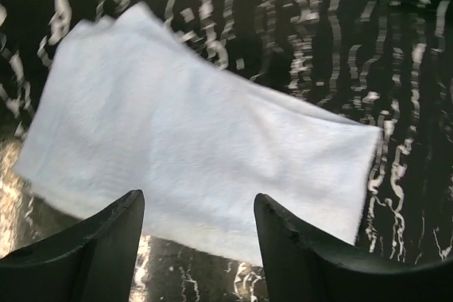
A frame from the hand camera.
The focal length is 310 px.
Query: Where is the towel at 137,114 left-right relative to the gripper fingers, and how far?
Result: left by 5.7 centimetres
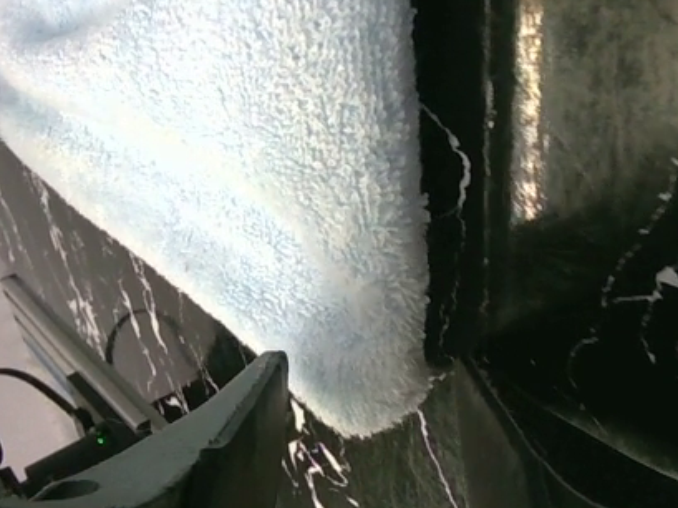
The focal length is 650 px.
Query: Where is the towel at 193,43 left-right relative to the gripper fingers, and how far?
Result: left by 4.0 centimetres
